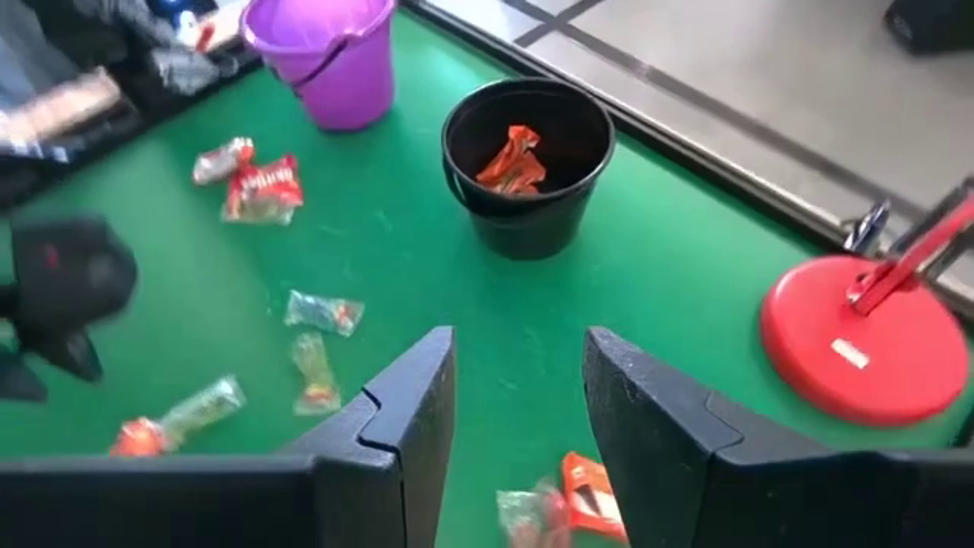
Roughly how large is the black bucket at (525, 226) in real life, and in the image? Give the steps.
Real size ≈ 15.9 cm
Edge pixels: (482, 238), (554, 81)
Apparent size = √((554 − 482)² + (238 − 81)²) = 173 px
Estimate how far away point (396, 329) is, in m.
0.462
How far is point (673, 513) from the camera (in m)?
0.068
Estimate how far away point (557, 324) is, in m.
0.452
